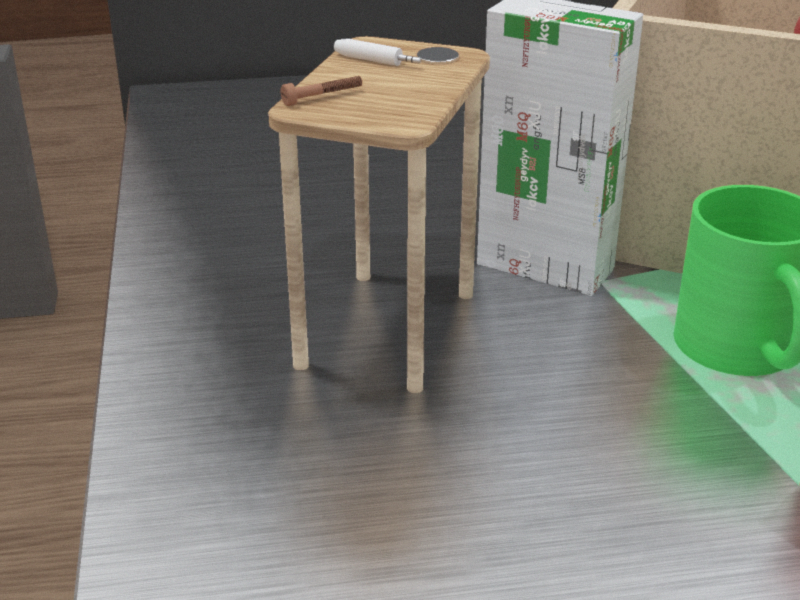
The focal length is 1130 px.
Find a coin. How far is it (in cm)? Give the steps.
Pixel: (438, 55)
Edges: (417, 56), (458, 56)
Size in pixels = 458 − 417 = 41 px
Physical size ≈ 2.4 cm
Distance from the camera = focal length × physical size ÷ size in pixels = 1130 × 2.4 ÷ 41 = 66.1 cm
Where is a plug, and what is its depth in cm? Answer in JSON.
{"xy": [373, 52], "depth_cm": 64.8}
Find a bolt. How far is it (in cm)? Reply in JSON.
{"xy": [317, 89], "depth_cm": 60.0}
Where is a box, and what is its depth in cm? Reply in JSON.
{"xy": [556, 139], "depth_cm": 70.6}
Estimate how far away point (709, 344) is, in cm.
66.9
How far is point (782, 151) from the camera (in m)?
0.702
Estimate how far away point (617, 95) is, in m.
0.680
